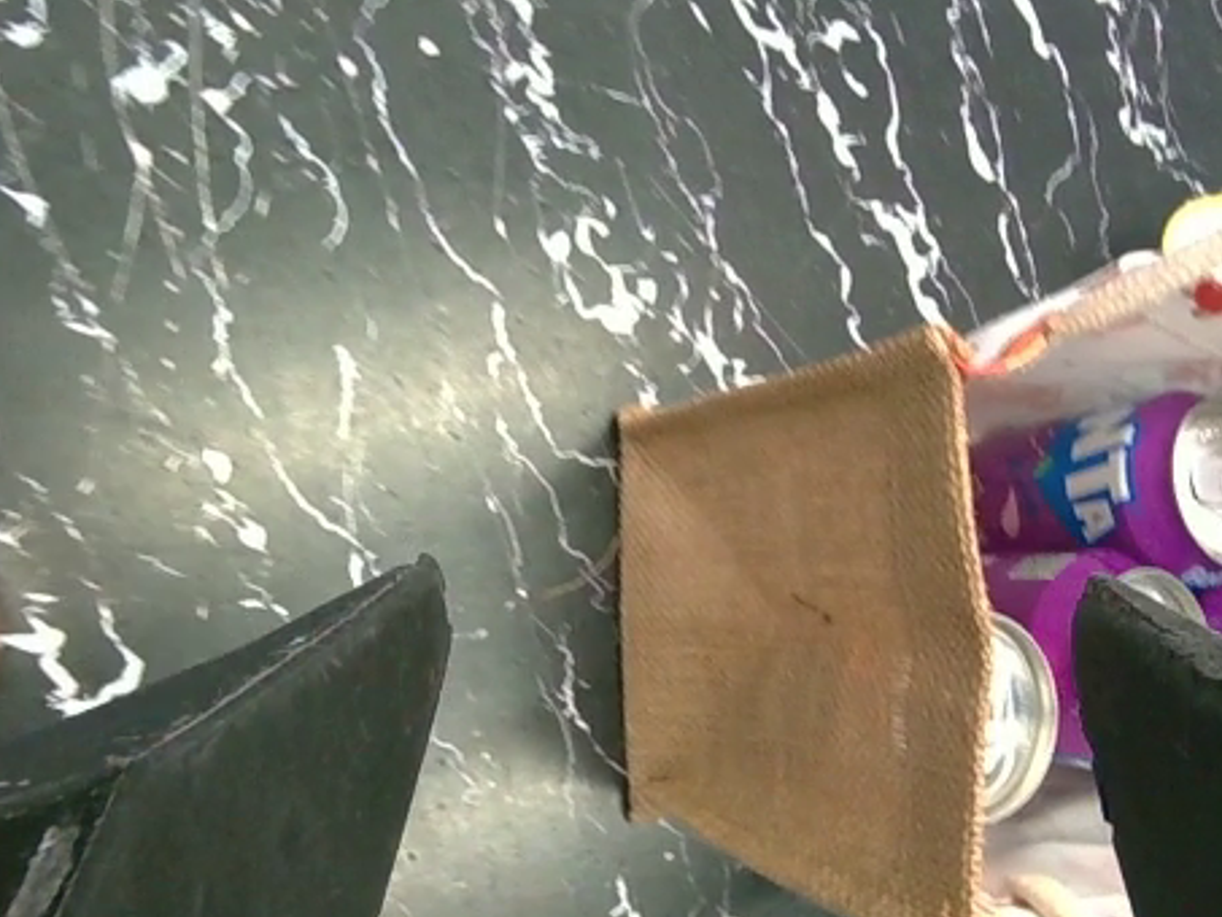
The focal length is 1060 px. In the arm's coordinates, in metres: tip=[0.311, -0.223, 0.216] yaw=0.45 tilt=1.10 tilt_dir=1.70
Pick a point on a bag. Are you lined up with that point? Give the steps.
Bag: pixel (805, 610)
Where the gripper would land if lowered vertically: (422, 595)
Offset right in the picture ~ 0.076 m
Offset up in the picture ~ -0.003 m
Picture right, in the arm's axes = (cos(yaw), sin(yaw)) = (cos(0.45), sin(0.45)) = (0.900, 0.435)
Picture up, in the arm's axes = (-sin(yaw), cos(yaw)) = (-0.435, 0.900)
Move = offset right * picture right + offset up * picture up = 0.076 * (0.900, 0.435) + (-0.003) * (-0.435, 0.900) = (0.070, 0.030) m
New position = tip + move = (0.311, -0.223) + (0.070, 0.030) = (0.381, -0.193) m
Length of the move = sqrt(0.070**2 + 0.030**2) = 0.076 m
Lined up (within 0.02 m)? 0.076 >= 0.02, so no
